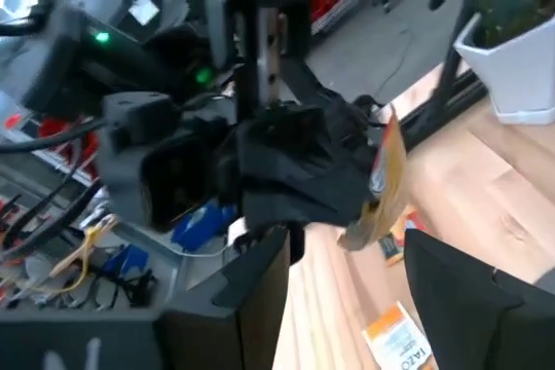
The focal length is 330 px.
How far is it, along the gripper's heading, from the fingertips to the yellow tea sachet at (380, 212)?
About 4.8 centimetres, forward only.

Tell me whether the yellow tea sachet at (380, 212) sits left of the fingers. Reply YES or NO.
NO

